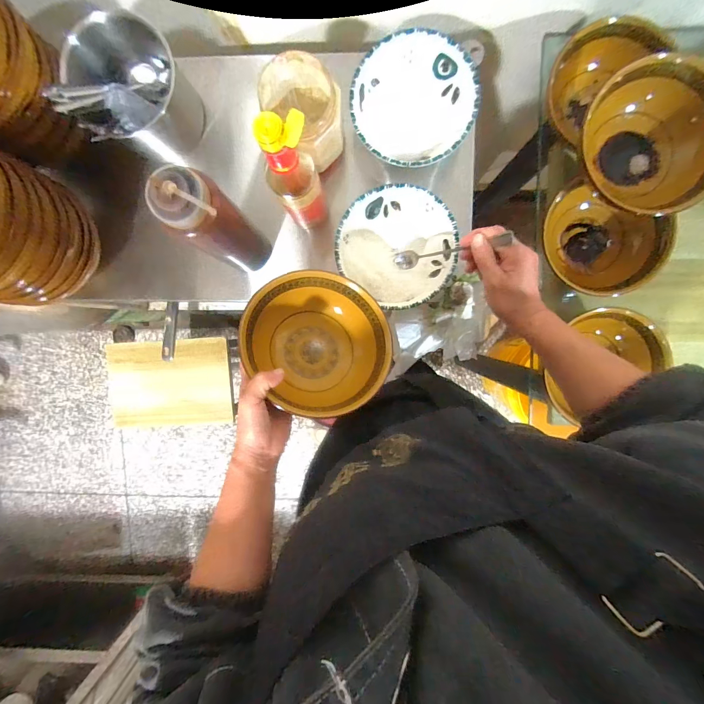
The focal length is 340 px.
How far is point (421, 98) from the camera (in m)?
0.469
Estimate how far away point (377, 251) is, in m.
0.486
